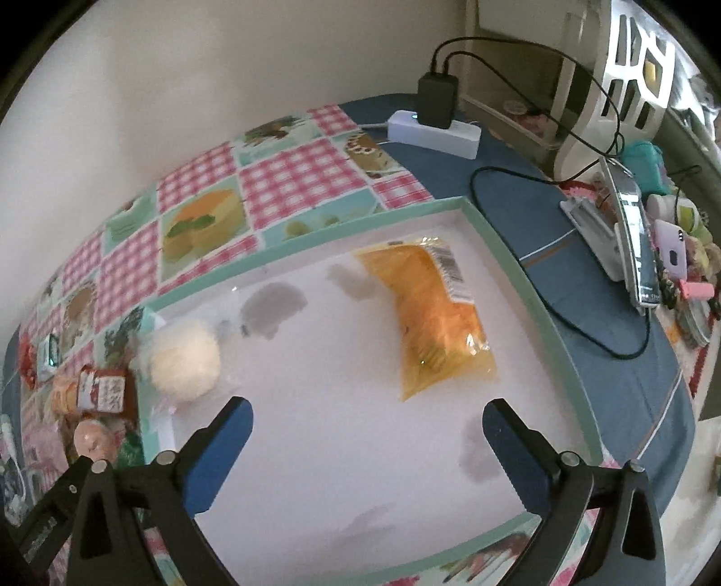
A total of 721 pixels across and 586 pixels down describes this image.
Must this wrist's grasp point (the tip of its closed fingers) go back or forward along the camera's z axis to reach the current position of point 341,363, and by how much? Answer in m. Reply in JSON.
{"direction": "forward", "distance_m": 0.050}

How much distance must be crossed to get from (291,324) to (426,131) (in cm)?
26.6

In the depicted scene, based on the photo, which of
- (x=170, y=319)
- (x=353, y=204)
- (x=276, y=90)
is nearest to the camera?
(x=170, y=319)

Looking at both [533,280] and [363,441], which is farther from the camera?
[533,280]

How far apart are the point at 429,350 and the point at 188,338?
0.149 meters

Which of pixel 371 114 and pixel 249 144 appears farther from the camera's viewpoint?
pixel 371 114

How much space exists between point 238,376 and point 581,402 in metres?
0.236

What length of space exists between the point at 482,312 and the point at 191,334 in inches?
7.89

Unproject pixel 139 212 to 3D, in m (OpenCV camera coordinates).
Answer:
(-0.315, -0.146, 0.270)

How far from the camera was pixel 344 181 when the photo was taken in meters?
0.260

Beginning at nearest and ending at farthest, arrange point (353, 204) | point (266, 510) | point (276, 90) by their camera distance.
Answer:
point (266, 510) < point (353, 204) < point (276, 90)

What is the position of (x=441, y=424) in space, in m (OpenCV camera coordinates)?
(0.047, 0.066, 0.158)

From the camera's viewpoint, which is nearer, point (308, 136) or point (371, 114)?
point (308, 136)

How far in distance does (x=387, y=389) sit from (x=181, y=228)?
281 mm

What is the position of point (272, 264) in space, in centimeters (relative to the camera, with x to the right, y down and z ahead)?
(-7.2, -4.1, 20.4)

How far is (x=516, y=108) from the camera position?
377 millimetres

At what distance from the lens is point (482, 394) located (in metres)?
0.163

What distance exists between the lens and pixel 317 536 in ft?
0.430

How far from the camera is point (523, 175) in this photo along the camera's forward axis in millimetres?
257

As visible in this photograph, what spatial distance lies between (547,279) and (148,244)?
42.5 cm

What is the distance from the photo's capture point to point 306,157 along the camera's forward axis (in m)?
0.285

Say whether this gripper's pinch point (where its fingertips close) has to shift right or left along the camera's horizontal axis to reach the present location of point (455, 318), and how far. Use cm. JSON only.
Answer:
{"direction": "right", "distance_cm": 4.7}

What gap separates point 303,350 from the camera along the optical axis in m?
0.185

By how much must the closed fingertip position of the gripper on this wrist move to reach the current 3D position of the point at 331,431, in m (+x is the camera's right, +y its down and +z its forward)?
(-0.022, 0.034, 0.032)

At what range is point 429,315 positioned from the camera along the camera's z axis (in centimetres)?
14.5

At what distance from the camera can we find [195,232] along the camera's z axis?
0.250 meters

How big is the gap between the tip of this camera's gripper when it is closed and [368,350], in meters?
0.055
